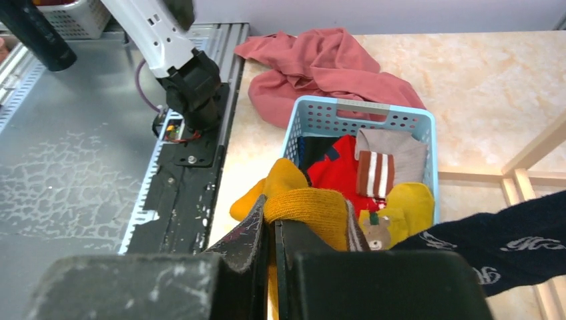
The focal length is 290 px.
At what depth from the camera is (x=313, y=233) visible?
0.095m

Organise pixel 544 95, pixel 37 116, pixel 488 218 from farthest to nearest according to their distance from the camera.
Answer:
pixel 37 116 > pixel 544 95 > pixel 488 218

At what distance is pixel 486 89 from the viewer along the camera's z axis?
548 mm

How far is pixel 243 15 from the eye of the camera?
695 millimetres

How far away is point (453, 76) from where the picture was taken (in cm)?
57.1

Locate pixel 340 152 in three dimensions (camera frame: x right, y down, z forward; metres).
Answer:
(0.088, -0.015, 0.442)

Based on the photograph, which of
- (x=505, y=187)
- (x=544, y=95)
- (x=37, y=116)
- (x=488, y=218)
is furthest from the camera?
(x=37, y=116)

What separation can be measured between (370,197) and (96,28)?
2.443 ft

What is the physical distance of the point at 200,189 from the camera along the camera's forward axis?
19.05 inches

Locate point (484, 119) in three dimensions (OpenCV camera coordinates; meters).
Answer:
(0.362, -0.077, 0.514)

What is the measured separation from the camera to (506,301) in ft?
1.210

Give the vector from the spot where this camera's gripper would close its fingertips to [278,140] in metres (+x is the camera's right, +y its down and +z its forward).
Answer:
(-0.004, -0.060, 0.377)

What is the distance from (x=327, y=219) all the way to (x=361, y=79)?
17.59 inches

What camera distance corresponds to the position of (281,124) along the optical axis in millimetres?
521

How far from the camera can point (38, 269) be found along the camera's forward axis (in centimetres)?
43.2

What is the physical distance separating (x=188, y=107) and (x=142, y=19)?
5.26 inches

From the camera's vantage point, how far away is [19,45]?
2.376 ft

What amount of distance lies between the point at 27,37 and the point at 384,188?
757 millimetres

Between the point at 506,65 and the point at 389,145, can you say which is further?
the point at 506,65

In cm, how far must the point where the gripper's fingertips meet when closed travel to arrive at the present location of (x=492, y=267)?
15.9

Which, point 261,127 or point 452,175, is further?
point 261,127

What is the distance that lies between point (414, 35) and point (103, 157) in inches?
27.40

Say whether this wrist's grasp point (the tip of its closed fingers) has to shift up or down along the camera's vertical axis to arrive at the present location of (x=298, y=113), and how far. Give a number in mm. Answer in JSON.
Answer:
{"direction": "up", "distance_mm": 99}

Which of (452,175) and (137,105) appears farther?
(137,105)

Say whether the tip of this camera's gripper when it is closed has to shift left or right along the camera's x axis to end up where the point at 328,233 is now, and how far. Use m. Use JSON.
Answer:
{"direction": "right", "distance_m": 0.021}

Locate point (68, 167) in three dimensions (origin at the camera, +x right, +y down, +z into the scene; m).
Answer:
(-0.393, 0.010, 0.522)

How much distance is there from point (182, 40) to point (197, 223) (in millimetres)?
276
